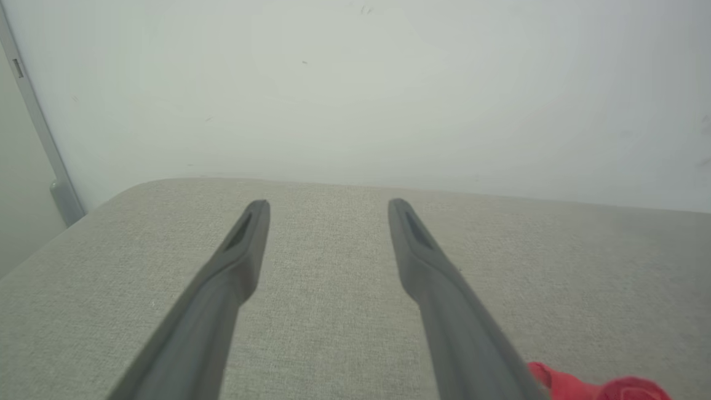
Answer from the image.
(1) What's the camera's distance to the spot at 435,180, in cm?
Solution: 67.6 centimetres
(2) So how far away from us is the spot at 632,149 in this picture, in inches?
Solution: 24.4 inches
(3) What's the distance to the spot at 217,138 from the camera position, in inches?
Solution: 25.6 inches
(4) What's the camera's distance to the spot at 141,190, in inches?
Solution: 18.1 inches
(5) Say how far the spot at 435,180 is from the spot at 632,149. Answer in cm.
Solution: 39.7 centimetres
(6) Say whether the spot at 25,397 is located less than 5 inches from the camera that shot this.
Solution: No
